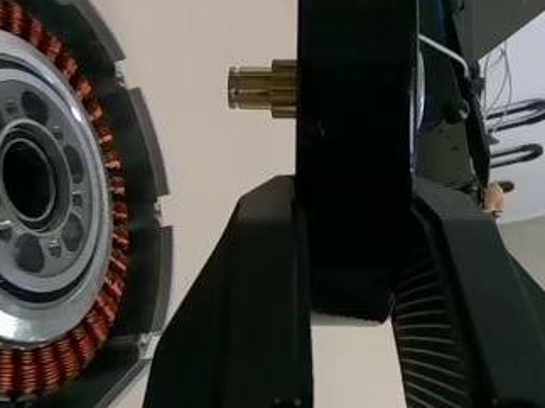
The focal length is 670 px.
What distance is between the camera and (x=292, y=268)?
2.88 inches

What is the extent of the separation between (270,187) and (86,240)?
0.199ft

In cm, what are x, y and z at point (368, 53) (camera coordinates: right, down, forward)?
(1.2, -1.9, 8.1)

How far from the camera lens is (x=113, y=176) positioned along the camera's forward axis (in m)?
0.16

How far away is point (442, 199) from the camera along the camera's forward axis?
0.284 ft

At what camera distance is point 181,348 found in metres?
0.07

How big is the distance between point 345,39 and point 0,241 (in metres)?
0.07

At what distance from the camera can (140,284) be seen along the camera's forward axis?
15.8 centimetres

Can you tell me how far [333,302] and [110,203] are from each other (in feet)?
0.24

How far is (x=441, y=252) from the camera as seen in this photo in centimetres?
7.3

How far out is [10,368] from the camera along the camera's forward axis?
0.376ft

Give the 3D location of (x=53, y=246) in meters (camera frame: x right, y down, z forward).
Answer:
(-0.041, 0.008, 0.129)

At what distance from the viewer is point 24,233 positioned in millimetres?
121

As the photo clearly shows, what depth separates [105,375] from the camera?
0.14m

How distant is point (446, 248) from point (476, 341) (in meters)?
0.01

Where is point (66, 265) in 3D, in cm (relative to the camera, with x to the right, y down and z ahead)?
(-4.0, 1.2, 13.3)

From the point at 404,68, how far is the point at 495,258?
2.5cm
